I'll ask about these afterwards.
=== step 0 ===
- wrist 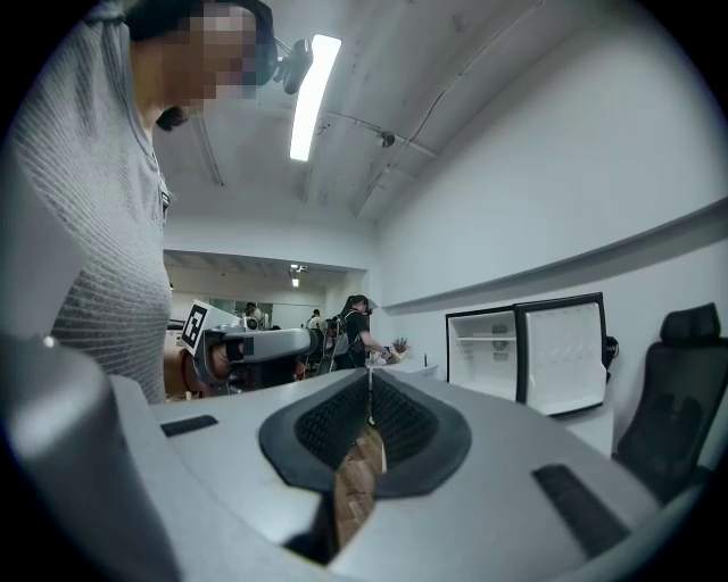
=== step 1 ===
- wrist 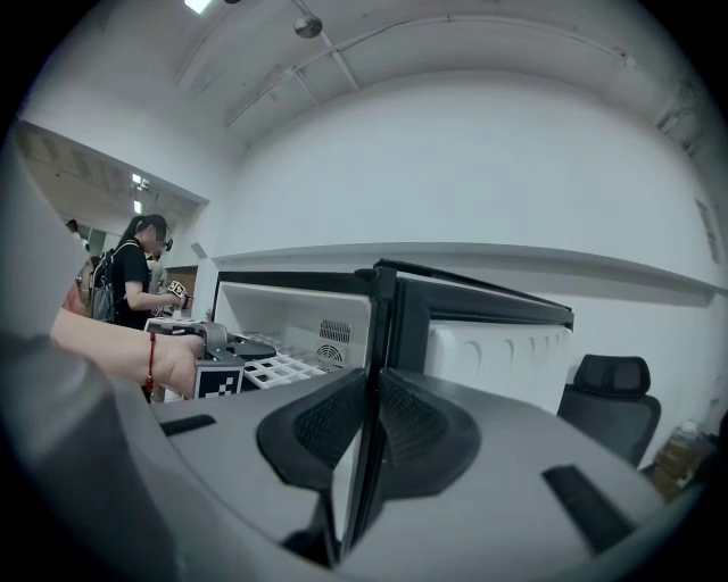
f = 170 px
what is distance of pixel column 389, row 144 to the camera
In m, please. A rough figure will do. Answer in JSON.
{"value_m": 0.8}

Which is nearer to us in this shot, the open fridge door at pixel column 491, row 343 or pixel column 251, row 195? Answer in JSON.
{"value": "open fridge door at pixel column 491, row 343"}

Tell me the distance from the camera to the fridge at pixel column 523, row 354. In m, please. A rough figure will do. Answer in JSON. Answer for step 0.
{"value_m": 0.5}

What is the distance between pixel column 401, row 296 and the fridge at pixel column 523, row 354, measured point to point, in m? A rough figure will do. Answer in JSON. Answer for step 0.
{"value_m": 1.8}

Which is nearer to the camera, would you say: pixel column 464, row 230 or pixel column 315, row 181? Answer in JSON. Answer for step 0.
{"value": "pixel column 464, row 230"}

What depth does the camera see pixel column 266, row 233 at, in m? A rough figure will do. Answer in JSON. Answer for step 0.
{"value_m": 2.3}

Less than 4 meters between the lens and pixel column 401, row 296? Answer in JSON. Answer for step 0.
{"value": true}

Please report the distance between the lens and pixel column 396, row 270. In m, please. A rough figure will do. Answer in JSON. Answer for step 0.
{"value_m": 2.4}

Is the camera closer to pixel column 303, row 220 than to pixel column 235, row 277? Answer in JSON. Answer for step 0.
{"value": true}

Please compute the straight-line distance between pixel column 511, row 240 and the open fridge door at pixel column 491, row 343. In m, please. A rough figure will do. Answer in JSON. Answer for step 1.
{"value_m": 0.6}

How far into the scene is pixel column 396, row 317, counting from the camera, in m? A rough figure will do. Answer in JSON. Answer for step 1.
{"value_m": 0.1}

